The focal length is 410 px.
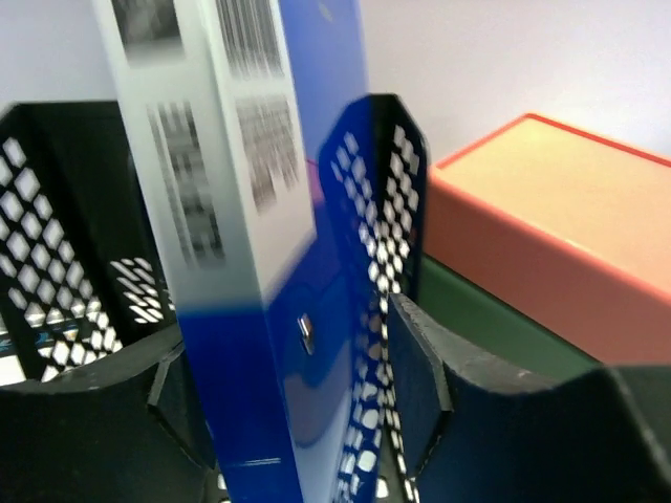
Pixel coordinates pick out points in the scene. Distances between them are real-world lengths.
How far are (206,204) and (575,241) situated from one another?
0.25 metres

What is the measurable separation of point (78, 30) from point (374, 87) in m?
0.29

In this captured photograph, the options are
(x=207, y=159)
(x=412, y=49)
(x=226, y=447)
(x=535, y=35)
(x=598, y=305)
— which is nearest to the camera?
(x=207, y=159)

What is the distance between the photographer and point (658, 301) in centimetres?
22.6

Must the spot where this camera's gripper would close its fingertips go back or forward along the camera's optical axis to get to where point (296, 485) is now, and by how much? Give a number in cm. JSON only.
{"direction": "back", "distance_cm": 4.5}

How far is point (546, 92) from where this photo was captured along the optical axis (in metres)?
0.55

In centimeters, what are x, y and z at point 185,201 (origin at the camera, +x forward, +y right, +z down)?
(7.9, -2.7, -1.0)

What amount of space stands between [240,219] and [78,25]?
0.36m

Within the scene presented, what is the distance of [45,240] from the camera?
28.3 cm

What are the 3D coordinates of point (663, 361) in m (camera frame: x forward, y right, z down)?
(0.238, 0.197, 0.062)

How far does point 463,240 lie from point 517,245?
0.131 ft

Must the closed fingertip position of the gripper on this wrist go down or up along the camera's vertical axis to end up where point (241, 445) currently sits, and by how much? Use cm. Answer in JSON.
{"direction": "down", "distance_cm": 2.9}

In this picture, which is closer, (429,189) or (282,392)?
(282,392)

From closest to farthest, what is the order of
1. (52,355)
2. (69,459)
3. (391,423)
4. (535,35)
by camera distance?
(69,459) < (52,355) < (391,423) < (535,35)

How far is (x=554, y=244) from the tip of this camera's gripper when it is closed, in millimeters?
184

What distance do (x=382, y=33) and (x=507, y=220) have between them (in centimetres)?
26.3

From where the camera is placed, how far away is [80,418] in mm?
54

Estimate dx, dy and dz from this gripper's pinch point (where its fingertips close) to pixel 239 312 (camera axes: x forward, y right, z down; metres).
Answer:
(-0.062, -0.013, -0.005)

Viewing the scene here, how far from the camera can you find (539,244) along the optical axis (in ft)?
0.86

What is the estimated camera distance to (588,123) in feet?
2.00

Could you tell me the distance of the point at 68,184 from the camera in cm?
29.4

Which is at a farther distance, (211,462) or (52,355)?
(52,355)

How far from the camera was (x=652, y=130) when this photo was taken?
0.67 m

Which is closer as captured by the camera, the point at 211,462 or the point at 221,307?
the point at 221,307

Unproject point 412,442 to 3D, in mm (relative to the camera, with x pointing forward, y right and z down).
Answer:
(101, 21, 46)

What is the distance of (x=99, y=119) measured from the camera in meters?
0.28

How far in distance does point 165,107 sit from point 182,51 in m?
0.01
